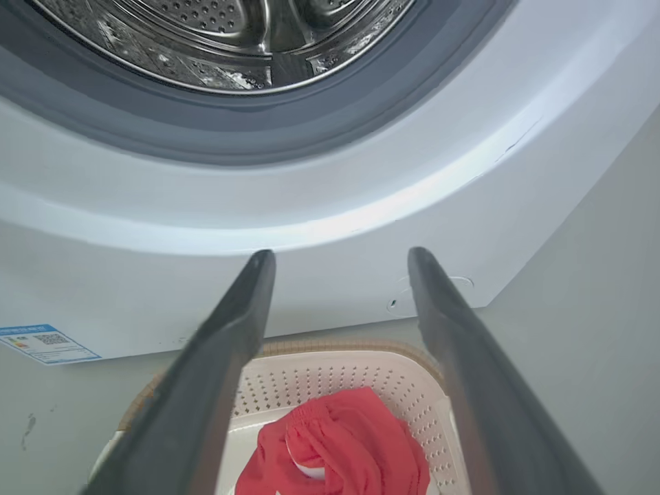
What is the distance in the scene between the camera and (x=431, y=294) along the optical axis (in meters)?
0.085

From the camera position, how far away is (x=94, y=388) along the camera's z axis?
0.463 metres

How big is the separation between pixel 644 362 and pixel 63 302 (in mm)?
746

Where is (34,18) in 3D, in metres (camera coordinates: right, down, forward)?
(-0.192, -0.148, 0.216)

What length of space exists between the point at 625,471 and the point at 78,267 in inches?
25.42

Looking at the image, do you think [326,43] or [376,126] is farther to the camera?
[326,43]

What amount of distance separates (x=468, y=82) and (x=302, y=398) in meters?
0.385

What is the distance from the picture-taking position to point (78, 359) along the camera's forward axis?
1.478 ft

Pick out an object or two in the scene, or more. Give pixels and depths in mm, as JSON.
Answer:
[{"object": "basket", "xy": [420, 399], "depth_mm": 371}, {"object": "clothes", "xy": [337, 446], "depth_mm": 324}]

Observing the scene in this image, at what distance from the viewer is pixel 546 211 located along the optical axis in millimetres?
325

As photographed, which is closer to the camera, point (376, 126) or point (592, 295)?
point (376, 126)

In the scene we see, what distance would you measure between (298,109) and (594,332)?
54.9 centimetres

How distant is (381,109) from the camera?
0.231m

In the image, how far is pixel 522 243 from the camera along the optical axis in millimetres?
372

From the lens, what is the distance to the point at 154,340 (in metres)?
0.433

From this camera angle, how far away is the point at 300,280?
364 mm

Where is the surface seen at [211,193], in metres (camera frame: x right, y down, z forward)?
(-0.095, -0.043, 0.278)

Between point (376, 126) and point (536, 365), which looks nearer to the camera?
point (376, 126)
